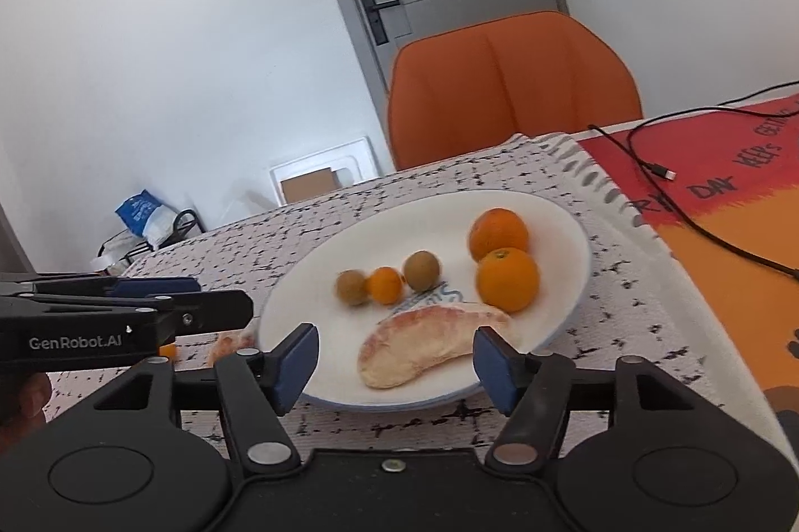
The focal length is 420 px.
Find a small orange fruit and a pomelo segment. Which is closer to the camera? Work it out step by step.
Small orange fruit: at (385, 285), depth ≈ 26.9 cm
Pomelo segment: at (427, 345), depth ≈ 21.3 cm
Compare the depths: 21.3 < 26.9
Closer to the camera: pomelo segment
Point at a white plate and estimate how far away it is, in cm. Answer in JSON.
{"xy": [561, 222], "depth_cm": 24.1}
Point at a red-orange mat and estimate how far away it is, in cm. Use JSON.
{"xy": [747, 222], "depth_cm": 22.8}
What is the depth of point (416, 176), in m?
0.496
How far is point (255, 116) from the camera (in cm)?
170.5
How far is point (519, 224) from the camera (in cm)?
25.2
